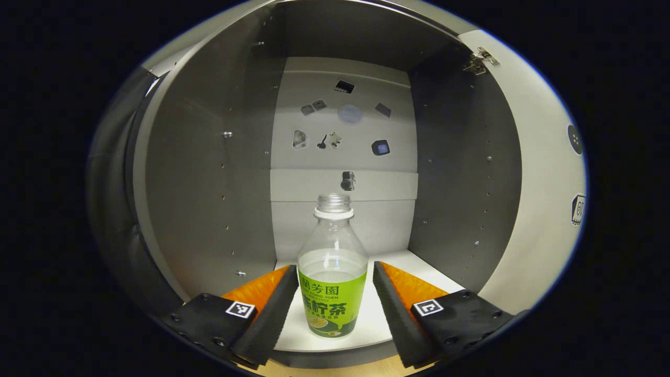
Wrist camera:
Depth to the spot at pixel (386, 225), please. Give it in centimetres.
38.8
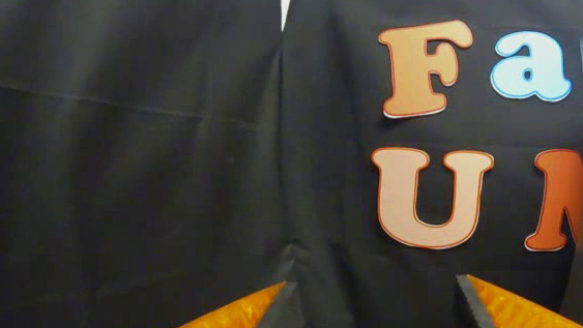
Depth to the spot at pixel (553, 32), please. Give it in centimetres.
67.0
